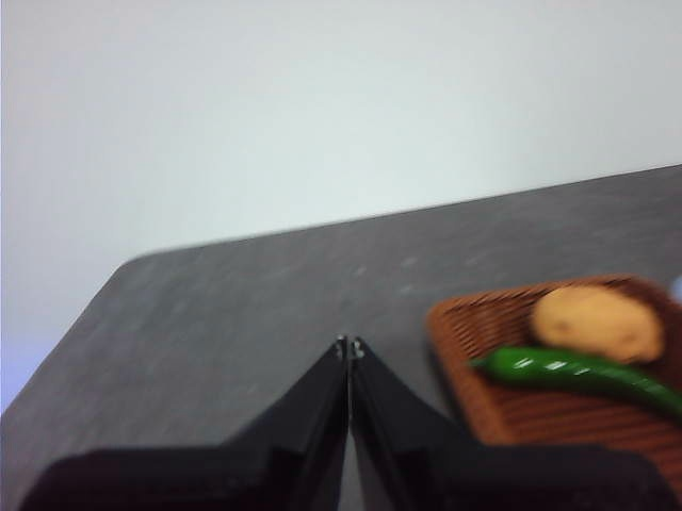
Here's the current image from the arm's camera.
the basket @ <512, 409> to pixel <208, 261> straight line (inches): 20.1
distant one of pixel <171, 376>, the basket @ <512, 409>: pixel <171, 376>
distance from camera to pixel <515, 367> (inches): 14.6
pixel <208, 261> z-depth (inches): 29.0
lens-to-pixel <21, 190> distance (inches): 28.2
